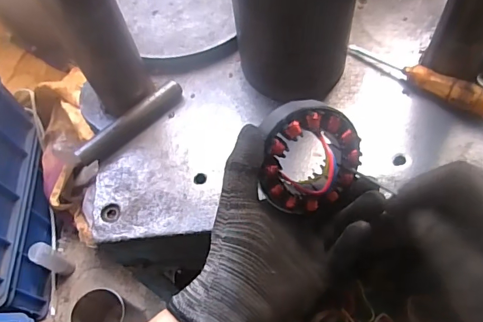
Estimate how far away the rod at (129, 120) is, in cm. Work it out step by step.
Endpoints: (74, 167), (180, 85)
Actual span ≈ 15.5 cm
Span in pixels = √((180 − 74)² + (167 − 85)²) = 134 px
Focal length ≈ 410 px
Distance = focal length × actual span ÷ span in pixels = 410 × 15.5 ÷ 134 = 47.4 cm
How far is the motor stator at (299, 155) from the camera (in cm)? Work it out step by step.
Endpoints: (309, 100), (309, 216)
Actual span ≈ 9.2 cm
Span in pixels = 216 − 100 = 116 px
Distance = focal length × actual span ÷ span in pixels = 410 × 9.2 ÷ 116 = 32.5 cm
